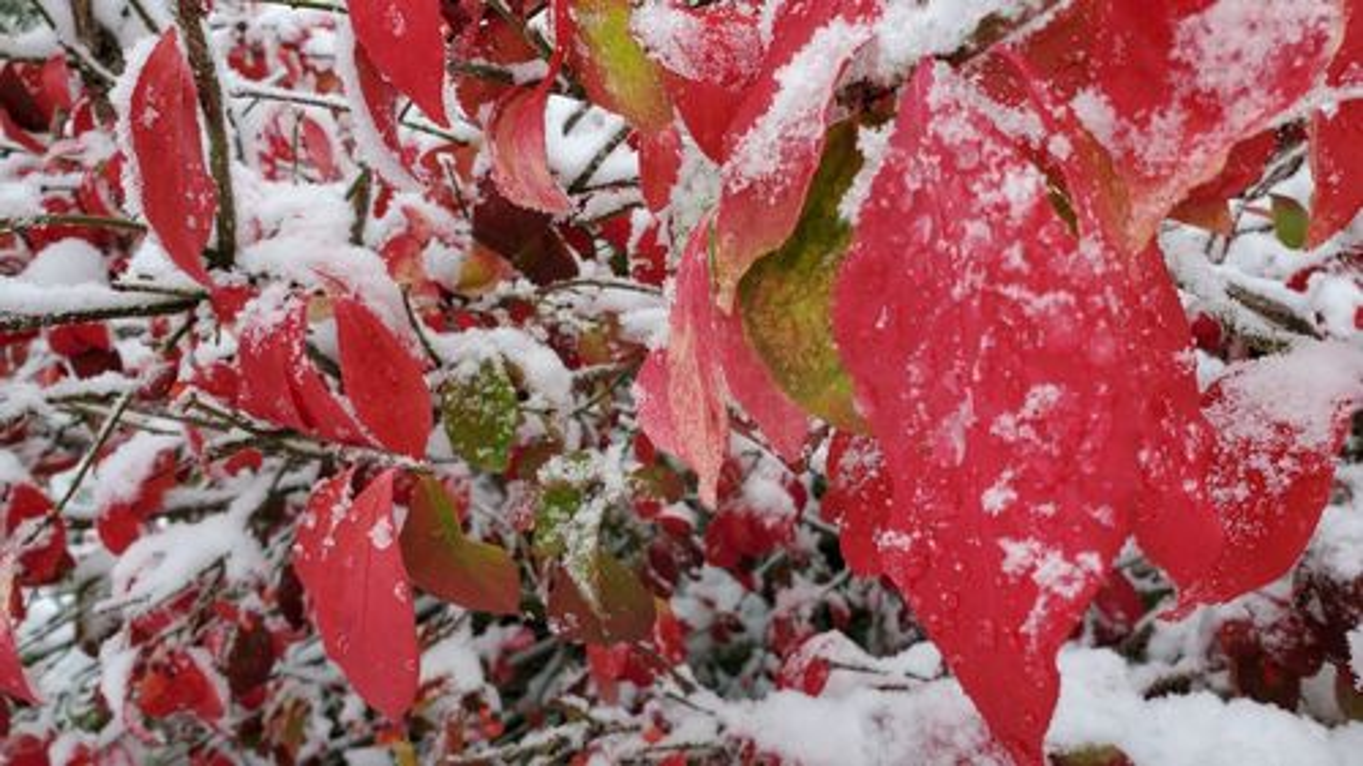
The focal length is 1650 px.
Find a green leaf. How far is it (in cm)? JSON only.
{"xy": [808, 293], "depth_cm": 14.5}
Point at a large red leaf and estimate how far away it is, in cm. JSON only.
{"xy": [988, 396], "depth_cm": 11.4}
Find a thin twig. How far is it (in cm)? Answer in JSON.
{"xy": [96, 448], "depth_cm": 26.9}
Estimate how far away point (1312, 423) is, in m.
0.183
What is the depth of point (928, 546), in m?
0.115
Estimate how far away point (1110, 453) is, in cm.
11.3
